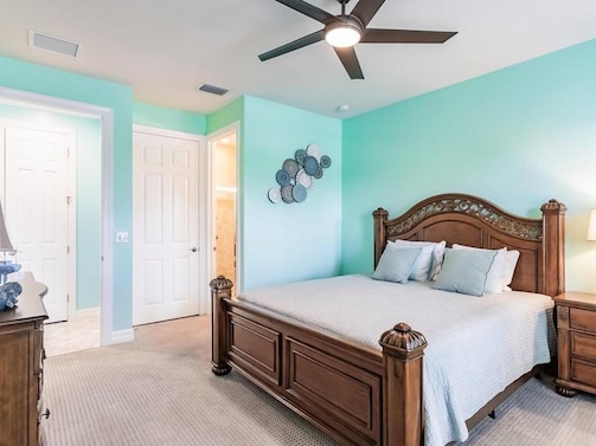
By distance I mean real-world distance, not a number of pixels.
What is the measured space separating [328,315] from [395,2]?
2.07 m

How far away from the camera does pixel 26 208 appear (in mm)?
4473

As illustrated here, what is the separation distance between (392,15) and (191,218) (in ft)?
11.5

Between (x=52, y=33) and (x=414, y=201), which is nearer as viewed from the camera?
(x=52, y=33)

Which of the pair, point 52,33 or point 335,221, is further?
point 335,221

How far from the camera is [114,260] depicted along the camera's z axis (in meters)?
3.82

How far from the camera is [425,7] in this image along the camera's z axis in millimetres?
2289

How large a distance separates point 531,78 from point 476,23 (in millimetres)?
1010

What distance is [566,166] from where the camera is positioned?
2.82m

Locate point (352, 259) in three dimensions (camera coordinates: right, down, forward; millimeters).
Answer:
(764, 508, 4834)

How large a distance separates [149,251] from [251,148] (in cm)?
185

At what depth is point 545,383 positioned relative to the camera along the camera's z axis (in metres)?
2.68

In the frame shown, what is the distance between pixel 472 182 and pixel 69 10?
3619 mm

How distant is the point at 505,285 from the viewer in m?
2.97

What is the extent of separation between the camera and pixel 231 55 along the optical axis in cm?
308

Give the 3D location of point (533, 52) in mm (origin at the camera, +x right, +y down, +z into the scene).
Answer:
(2023, -1462, 2888)

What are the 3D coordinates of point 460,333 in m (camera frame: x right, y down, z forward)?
(0.88, 0.60, 1.85)

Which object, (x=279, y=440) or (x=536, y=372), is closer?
(x=279, y=440)

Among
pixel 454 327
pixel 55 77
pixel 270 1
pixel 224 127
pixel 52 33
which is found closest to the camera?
pixel 454 327

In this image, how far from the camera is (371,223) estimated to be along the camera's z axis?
4.61 meters

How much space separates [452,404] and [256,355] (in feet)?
4.76

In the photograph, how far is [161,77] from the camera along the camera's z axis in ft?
11.8

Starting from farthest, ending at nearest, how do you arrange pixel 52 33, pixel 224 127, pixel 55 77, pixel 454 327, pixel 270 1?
pixel 224 127 → pixel 55 77 → pixel 52 33 → pixel 270 1 → pixel 454 327
